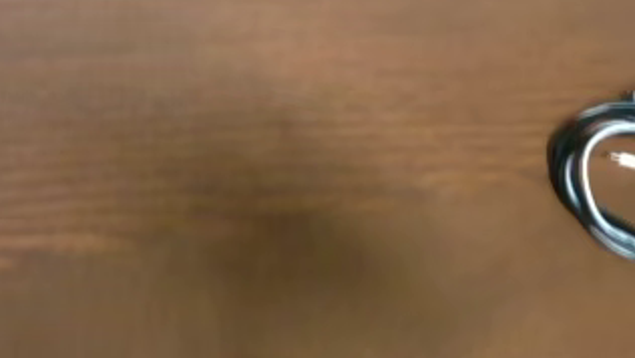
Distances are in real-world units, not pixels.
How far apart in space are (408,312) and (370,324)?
0.02 m

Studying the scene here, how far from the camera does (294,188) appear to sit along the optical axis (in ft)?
1.37

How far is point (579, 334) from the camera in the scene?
14.48 inches

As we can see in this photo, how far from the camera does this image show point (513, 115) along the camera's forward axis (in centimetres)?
44.5

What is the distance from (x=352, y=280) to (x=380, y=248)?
2.7 centimetres

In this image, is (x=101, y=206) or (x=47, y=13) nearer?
(x=101, y=206)

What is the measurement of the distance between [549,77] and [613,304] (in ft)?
0.58

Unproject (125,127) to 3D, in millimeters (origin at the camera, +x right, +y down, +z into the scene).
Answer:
(-116, -31, 439)

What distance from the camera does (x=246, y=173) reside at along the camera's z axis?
0.42 meters

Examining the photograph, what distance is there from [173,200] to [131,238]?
32 mm

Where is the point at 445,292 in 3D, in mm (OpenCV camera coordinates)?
(76, 68, 382)

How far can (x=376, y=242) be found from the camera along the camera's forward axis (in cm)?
39.9

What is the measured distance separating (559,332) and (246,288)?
18.5cm

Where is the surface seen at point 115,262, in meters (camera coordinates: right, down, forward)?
(-0.110, 0.047, 0.395)

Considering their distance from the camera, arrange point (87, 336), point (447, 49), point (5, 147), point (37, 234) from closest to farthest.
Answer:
point (87, 336) → point (37, 234) → point (5, 147) → point (447, 49)

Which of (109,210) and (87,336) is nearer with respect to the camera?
(87,336)

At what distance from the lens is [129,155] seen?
42.9cm

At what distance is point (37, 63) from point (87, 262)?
0.481 ft

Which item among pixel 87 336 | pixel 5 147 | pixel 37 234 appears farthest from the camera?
pixel 5 147

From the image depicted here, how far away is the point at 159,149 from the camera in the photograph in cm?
43.0

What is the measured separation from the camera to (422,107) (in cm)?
44.7

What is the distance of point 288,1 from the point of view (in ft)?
1.61

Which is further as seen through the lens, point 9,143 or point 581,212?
point 9,143
